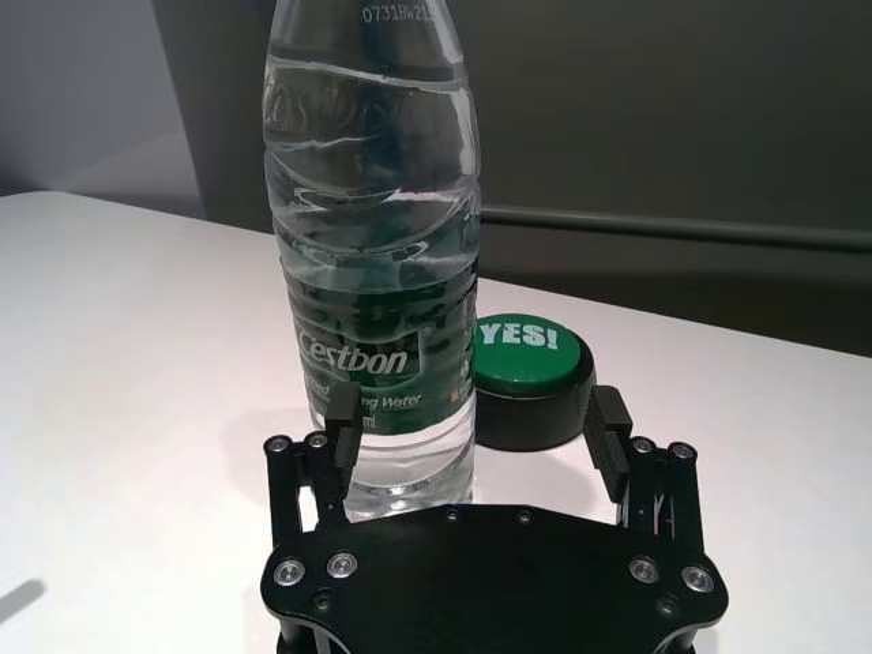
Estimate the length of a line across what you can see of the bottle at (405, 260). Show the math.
Real span ~ 5.9 cm
Edges: (279, 260), (476, 260)
Span in the image = 476 - 279 = 197 px
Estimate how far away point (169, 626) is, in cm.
19.3
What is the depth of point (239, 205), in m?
0.623
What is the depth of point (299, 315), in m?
0.166
